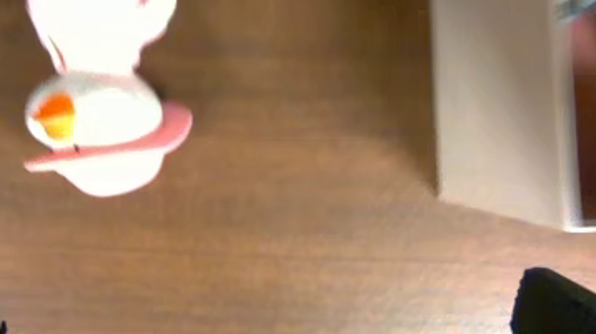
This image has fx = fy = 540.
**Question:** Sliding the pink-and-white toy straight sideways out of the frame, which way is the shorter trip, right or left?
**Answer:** left

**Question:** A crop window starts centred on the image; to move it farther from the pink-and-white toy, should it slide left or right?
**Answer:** right

